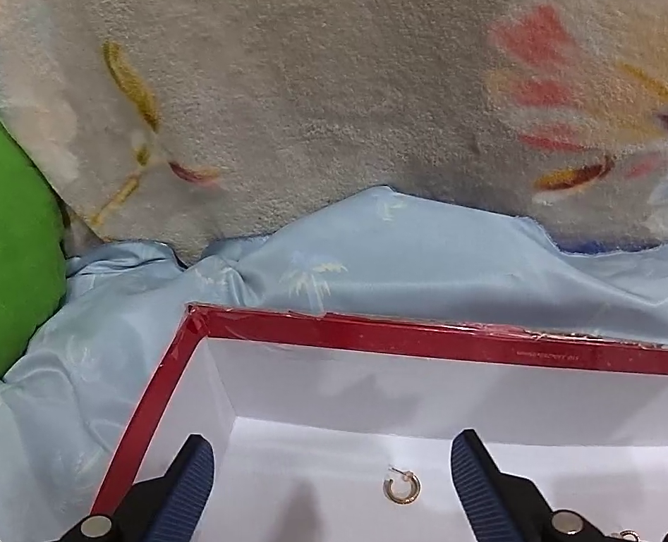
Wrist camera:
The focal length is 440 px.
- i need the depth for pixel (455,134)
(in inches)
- I'd estimate 9.9 in.
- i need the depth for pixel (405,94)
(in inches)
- I'd estimate 9.3 in.
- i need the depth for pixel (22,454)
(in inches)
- I'd estimate 8.2 in.
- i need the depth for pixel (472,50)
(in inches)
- I'd estimate 8.1 in.
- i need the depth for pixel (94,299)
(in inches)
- I'd estimate 12.1 in.
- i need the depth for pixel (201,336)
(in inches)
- I'd estimate 7.6 in.
